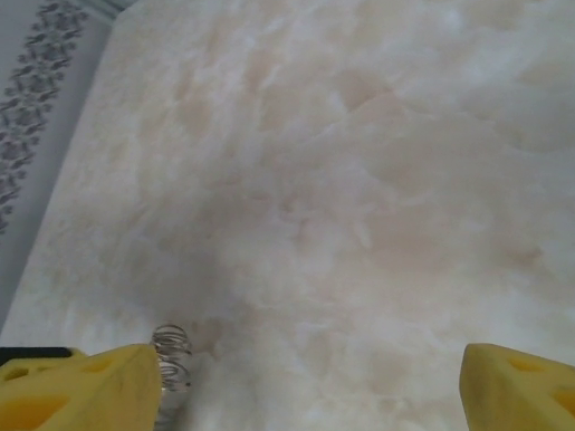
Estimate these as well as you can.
Question: Please compare the spot at pixel (54, 67) and the spot at pixel (202, 285) and say which is nearer to the camera.
Answer: spot at pixel (202, 285)

Question: Which of the spot at pixel (67, 355) and the spot at pixel (479, 276) is the camera farther from?
Answer: spot at pixel (67, 355)

Question: How far back from the lens is the spot at pixel (477, 198)? Answer in inches. Leave out the unit.
Answer: 7.8

Question: Compute the depth of the spot at pixel (63, 257) in camera coordinates. Answer in inches. Leave out the unit.
Answer: 23.0

Question: Next, the distance between the spot at pixel (202, 285) and the spot at pixel (479, 276). Answer in inches. Leave out the unit.
Answer: 8.3

Question: Work out how far the spot at pixel (521, 46) is from the camera's viewpoint. Answer in inches. Leave out the unit.
Answer: 8.0

